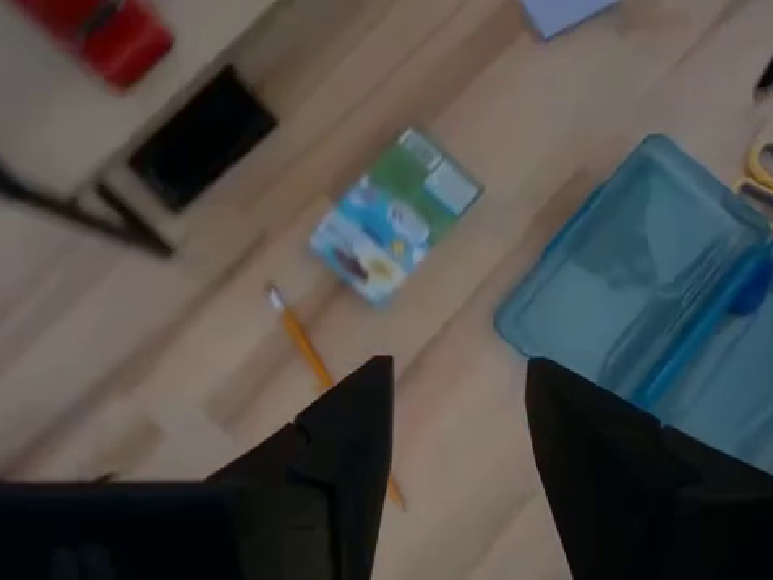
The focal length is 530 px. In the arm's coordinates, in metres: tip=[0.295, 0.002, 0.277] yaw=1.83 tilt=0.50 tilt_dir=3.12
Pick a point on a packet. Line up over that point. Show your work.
Packet: at (394, 216)
Spot straight below the gripper: (376, 370)
Offset right in the picture ≈ 0.010 m
Offset up in the picture ≈ 0.108 m
Picture right, in the arm's axes = (cos(yaw), sin(yaw)) = (cos(1.83), sin(1.83)) = (-0.256, 0.967)
Picture up, in the arm's axes = (-sin(yaw), cos(yaw)) = (-0.967, -0.256)
Move = offset right · picture right + offset up · picture up = 0.010 · (-0.256, 0.967) + 0.108 · (-0.967, -0.256) = (-0.107, -0.018) m
New position = tip + move = (0.295, 0.002) + (-0.107, -0.018) = (0.188, -0.016) m
Length of the move = √((-0.107)² + (-0.018)²) = 0.109 m
Already lined up (within 0.02 m)? 0.109 ≥ 0.02, so no
